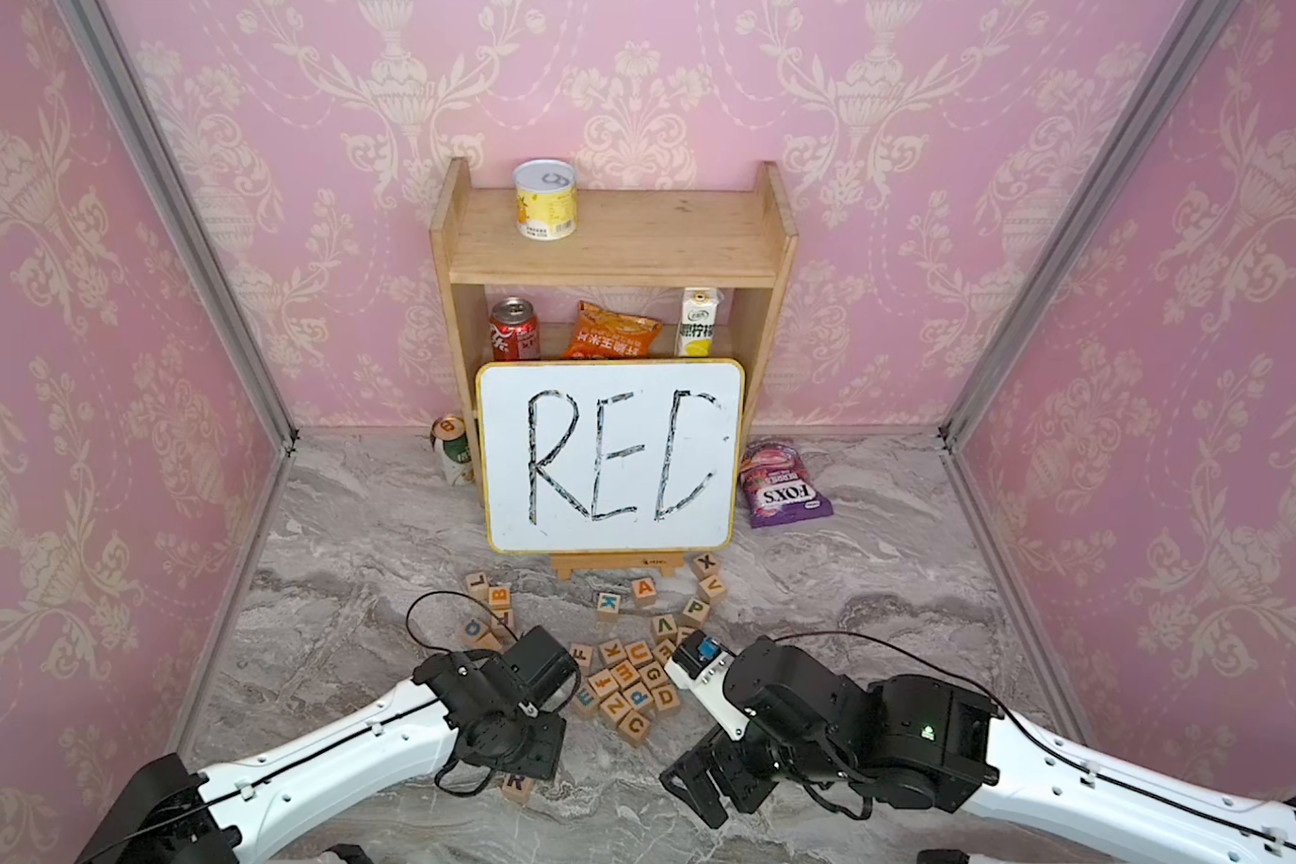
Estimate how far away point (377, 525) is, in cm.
110.1
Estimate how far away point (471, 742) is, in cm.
57.9
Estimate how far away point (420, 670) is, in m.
0.583
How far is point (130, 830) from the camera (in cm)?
43.1
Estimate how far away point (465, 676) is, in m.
0.593
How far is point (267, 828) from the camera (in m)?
0.441
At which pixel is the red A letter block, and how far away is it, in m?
(641, 591), 0.994 m
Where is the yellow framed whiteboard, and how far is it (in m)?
(645, 468), 0.955 m
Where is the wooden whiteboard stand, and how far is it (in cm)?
(669, 563), 100.9 cm
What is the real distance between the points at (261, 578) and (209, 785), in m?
0.651
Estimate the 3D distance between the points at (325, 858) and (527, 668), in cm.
25.4
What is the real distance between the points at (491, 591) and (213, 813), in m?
0.577
